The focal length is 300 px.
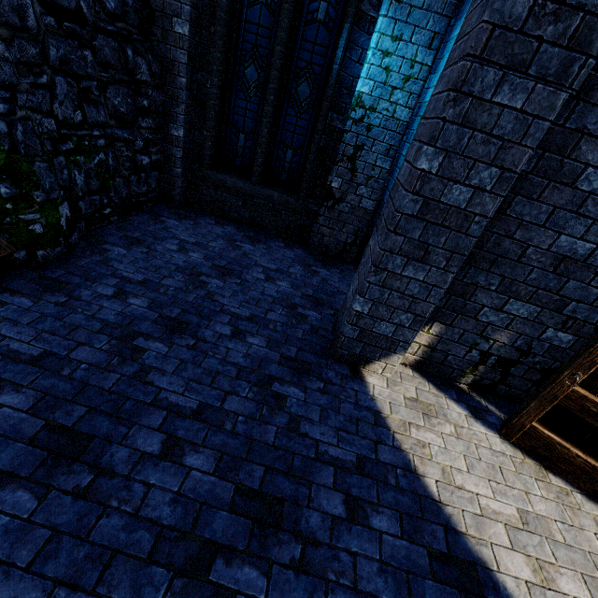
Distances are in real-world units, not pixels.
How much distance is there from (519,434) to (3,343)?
516cm

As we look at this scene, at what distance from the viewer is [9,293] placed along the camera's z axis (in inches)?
125

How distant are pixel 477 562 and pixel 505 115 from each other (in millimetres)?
3359

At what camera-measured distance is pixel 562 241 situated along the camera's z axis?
287cm

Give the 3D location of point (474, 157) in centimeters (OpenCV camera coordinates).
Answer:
(141, -114, 240)

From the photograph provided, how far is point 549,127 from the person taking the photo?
2.46 metres

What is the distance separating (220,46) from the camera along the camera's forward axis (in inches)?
196

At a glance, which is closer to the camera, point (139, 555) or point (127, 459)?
point (139, 555)

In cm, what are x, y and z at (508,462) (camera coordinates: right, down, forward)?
(217, 170, 310)

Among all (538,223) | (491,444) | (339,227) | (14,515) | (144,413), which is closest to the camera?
(14,515)

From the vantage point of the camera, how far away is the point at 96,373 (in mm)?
2688

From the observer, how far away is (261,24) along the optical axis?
199 inches

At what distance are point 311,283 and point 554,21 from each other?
3815 mm

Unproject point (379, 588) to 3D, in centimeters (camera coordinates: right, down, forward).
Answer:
(53, 190, 197)

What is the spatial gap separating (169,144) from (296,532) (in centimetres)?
628

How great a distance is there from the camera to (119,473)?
211 cm

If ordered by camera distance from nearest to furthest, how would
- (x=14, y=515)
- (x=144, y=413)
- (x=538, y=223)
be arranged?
(x=14, y=515), (x=144, y=413), (x=538, y=223)

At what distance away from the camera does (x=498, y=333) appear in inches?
136

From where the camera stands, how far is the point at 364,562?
2057mm

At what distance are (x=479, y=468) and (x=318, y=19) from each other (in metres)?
6.71

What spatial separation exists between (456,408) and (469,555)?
154 cm

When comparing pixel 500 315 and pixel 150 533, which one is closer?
pixel 150 533

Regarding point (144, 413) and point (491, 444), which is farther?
point (491, 444)
